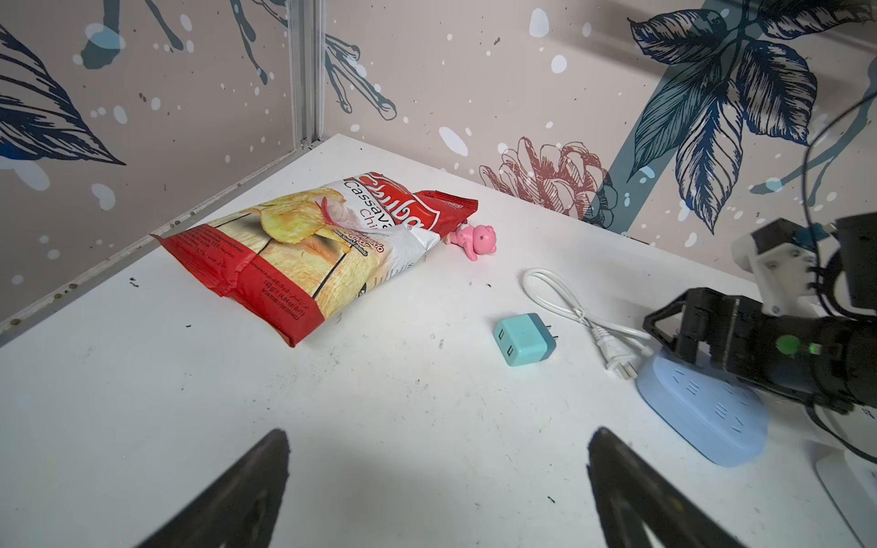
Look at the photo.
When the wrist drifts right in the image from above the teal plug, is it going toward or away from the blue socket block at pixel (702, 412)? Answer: Toward.
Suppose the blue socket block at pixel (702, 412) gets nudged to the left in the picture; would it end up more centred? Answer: Yes.
